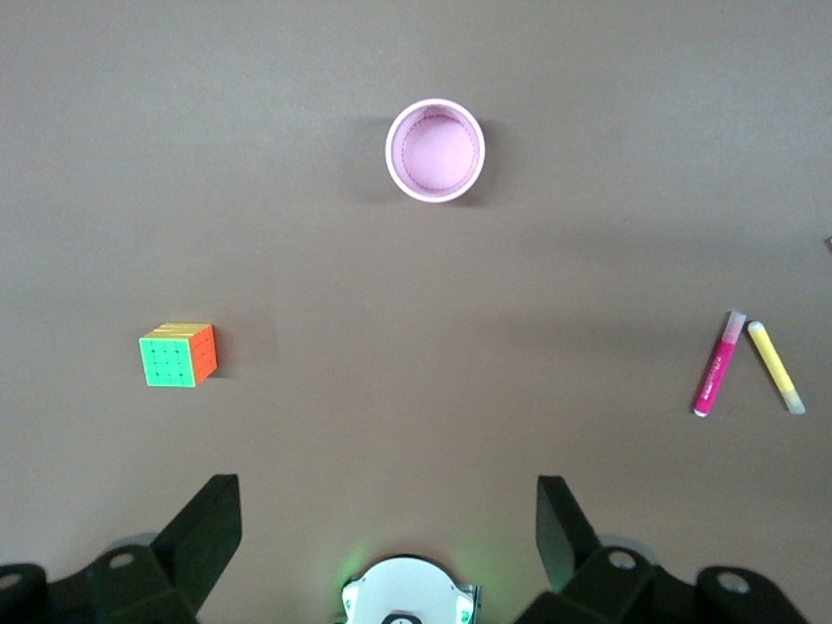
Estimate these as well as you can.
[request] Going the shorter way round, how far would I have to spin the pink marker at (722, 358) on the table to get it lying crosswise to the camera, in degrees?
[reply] 78°.
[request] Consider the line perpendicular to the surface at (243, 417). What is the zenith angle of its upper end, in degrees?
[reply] 0°.
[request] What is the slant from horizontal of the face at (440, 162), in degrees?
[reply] 2°.
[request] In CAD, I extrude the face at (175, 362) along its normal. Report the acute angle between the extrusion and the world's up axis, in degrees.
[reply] 1°.
